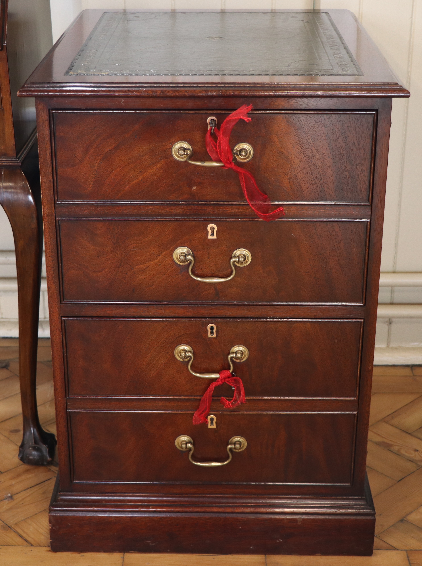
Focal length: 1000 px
Estimate depth: the ball and claw foot. Reply in plain English. About 163 cm from the camera.
Estimate depth: pixel 228,231. Reply in plain English. About 133 cm from the camera.
Estimate depth: the top drawer front at 164,178. Reply in plain English. About 130 cm from the camera.
Estimate depth: pixel 104,436. Reply in plain English. About 144 cm from the camera.
Estimate depth: pixel 5,414. Reply in plain English. About 176 cm from the camera.
Estimate depth: pixel 253,145. Reply in plain English. About 129 cm from the camera.
how far apart pixel 253,145 and the ball and claw foot at 37,448
Reply in plain English. roughly 66 cm
What distance separates pixel 228,231 from the top drawer front at 164,178? Reply in plain English. I'd say 11 cm.
